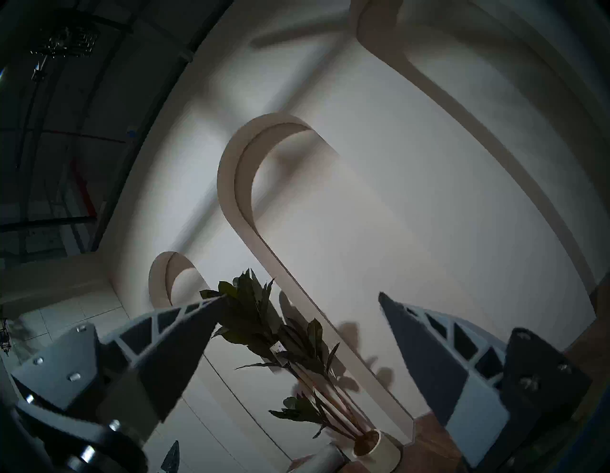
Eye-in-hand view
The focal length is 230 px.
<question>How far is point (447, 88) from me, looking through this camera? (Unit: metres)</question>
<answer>Approximately 1.10 m</answer>
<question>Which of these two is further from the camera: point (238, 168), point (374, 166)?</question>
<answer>Point (238, 168)</answer>
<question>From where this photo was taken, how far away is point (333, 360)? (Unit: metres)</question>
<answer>Approximately 1.34 m</answer>
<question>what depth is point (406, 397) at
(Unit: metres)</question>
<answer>Approximately 1.37 m</answer>
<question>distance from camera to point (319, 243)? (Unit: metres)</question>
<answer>Approximately 1.50 m</answer>
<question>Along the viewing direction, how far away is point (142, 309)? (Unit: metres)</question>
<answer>Approximately 2.08 m</answer>
